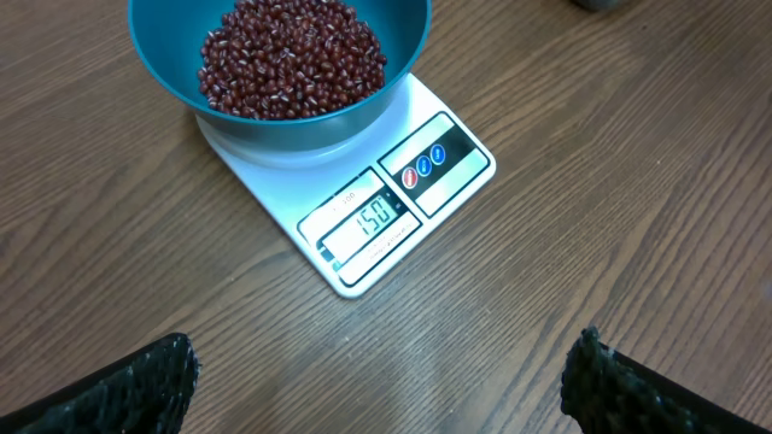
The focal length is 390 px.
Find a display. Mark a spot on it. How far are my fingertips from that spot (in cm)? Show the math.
Where the fingertips would meet: at (384, 357), depth ~ 9.5 cm
Display: at (366, 223), depth ~ 26.7 cm
Forward = object depth - fingertip depth = 26.7 - 9.5 = 17.2 cm
Right of the fingertips ~ -1.4 cm
Down from the fingertips ~ -3.0 cm
Straight-line distance = sqrt(forward**2 + right**2 + down**2) = sqrt(17.2**2 + (-1.4)**2 + (-3.0)**2) = 17.5 cm
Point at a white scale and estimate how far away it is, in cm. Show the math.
Position in the image: (360, 194)
Edges: (272, 214), (421, 84)
Size in pixels = sqrt((421 - 272)**2 + (214 - 84)**2) = 198 px
Real size ~ 14.9 cm
Depth = focal length * real size / size in pixels = 390 * 14.9 / 198 = 29.3 cm
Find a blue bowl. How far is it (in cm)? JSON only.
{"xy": [170, 23], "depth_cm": 24.0}
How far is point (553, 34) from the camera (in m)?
0.359
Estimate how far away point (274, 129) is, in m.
0.199
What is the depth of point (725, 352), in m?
0.271
